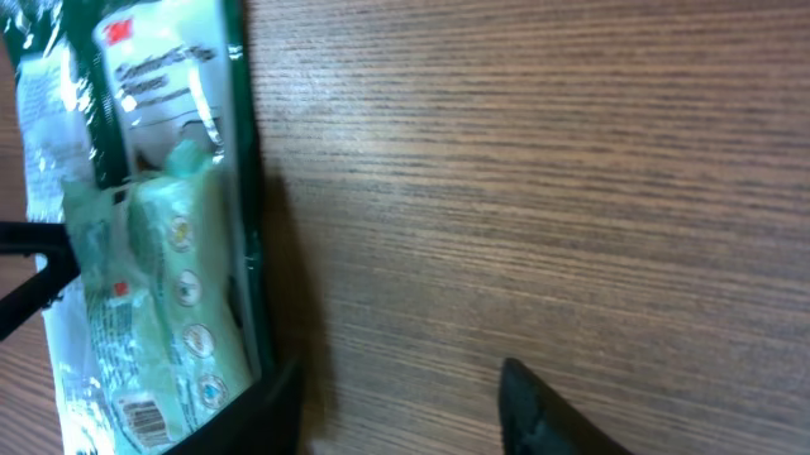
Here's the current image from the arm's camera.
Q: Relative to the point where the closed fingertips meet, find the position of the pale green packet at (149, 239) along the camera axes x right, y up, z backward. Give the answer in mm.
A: (-95, 30, -60)
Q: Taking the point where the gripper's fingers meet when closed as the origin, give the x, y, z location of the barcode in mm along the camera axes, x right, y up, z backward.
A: (-107, -43, -74)
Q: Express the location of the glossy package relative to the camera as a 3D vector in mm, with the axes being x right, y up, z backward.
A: (-112, 50, -172)
